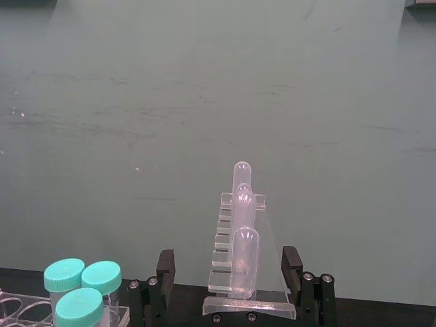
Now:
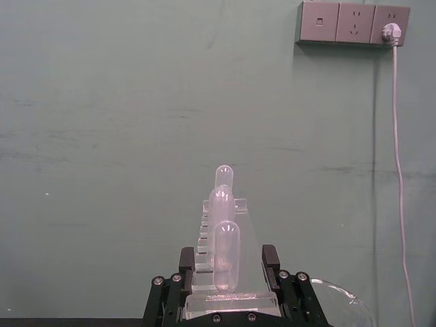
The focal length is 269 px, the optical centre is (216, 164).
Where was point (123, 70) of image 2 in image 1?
[215, 45]
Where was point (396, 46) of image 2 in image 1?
out of view
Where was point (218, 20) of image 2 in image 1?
out of view
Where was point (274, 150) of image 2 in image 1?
[368, 130]
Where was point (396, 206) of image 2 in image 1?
out of view
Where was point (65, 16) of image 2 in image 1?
out of view
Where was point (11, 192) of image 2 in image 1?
[106, 166]
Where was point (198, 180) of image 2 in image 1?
[284, 159]
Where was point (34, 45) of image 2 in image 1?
[130, 23]
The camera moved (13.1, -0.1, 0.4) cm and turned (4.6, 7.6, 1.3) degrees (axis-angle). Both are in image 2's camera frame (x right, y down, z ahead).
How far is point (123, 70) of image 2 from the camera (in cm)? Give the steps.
Match in image 1: (215, 45)
Lens distortion: small
With the camera's turn undone = (215, 45) rotated by (-4.6, -7.6, -1.3) degrees = (177, 69)
Parallax in x = 177 − 123 = 54 px
Pixels from centre = 177 − 216 = -39 px
Depth = (focal length × move right − pixels from centre × move ahead) ÷ parallax = (269 × 13.1 − (-39) × 0.4) ÷ 54 = (3523.9 − (-15.6)) ÷ 54 = 3539.5 ÷ 54 = 65.5 cm
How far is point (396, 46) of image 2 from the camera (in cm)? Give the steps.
Match in image 1: out of view, so can't triangulate
Depth by eye ≈ 62.5 cm
